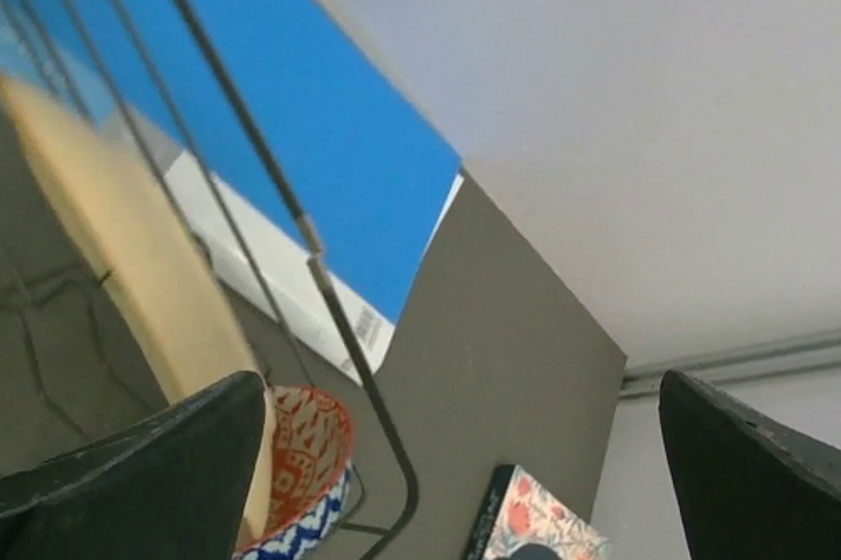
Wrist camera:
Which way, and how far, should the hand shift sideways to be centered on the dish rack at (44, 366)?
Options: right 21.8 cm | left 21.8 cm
left 21.8 cm
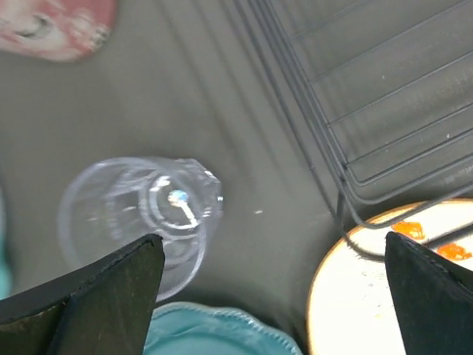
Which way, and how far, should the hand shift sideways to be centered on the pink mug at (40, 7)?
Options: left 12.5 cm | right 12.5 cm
left 12.5 cm
